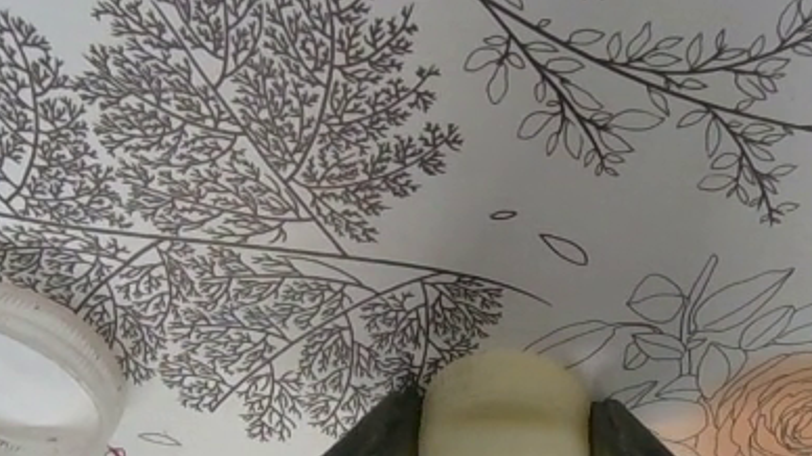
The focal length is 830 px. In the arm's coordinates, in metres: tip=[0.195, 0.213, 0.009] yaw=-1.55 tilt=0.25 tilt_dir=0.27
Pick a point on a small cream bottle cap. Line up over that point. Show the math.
Small cream bottle cap: pixel (503, 425)
Going straight down, the gripper lands at: (503, 412)
Gap right in the picture: about 0.001 m
Gap up in the picture: about 0.006 m
Picture right, in the arm's axes = (cos(yaw), sin(yaw)) = (cos(-1.55), sin(-1.55)) = (0.021, -1.000)
Picture up, in the arm's axes = (-sin(yaw), cos(yaw)) = (1.000, 0.021)
Move = gap right * picture right + gap up * picture up = 0.001 * (0.021, -1.000) + 0.006 * (1.000, 0.021) = (0.006, -0.001) m
Target = tip + move = (0.195, 0.213) + (0.006, -0.001) = (0.201, 0.212) m
Length of the move = sqrt(0.006^2 + (-0.001)^2) = 0.006 m
Lined up before the move (within 0.02 m)? 0.006 < 0.02, so yes
